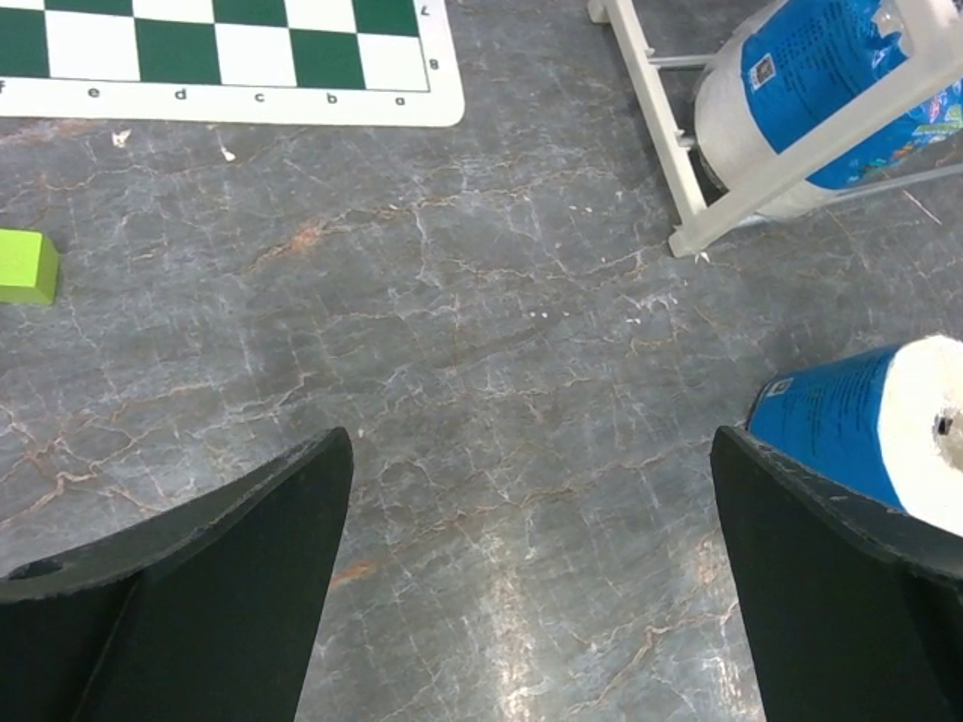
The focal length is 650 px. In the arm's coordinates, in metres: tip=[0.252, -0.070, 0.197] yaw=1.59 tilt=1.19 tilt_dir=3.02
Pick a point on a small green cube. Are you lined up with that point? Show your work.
Small green cube: pixel (9, 256)
Where the gripper would land, going straight down: (405, 504)
Gap right in the image ≈ -0.170 m
Gap up in the image ≈ 0.093 m
Image right, in the arm's axes = (cos(yaw), sin(yaw)) = (cos(1.59), sin(1.59)) = (-0.019, 1.000)
Image up, in the arm's axes = (-sin(yaw), cos(yaw)) = (-1.000, -0.019)
Move = gap right × image right + gap up × image up = -0.170 × (-0.019, 1.000) + 0.093 × (-1.000, -0.019) = (-0.090, -0.172) m
Target = tip + move = (0.252, -0.070) + (-0.090, -0.172) = (0.162, -0.242) m
Length of the move = √((-0.090)² + (-0.172)²) = 0.194 m
Lined up (within 0.02 m)? 0.194 ≥ 0.02, so no
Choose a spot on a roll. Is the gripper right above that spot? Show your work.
Roll: pixel (899, 420)
Where the gripper would land, going straight down: (405, 504)
Gap right in the image ≈ 0.220 m
Gap up in the image ≈ 0.038 m
Image right, in the arm's axes = (cos(yaw), sin(yaw)) = (cos(1.59), sin(1.59)) = (-0.019, 1.000)
Image up, in the arm's axes = (-sin(yaw), cos(yaw)) = (-1.000, -0.019)
Move = gap right × image right + gap up × image up = 0.220 × (-0.019, 1.000) + 0.038 × (-1.000, -0.019) = (-0.042, 0.219) m
Target = tip + move = (0.252, -0.070) + (-0.042, 0.219) = (0.210, 0.149) m
Length of the move = √((-0.042)² + 0.219²) = 0.223 m
Lined up (within 0.02 m)? 0.223 ≥ 0.02, so no
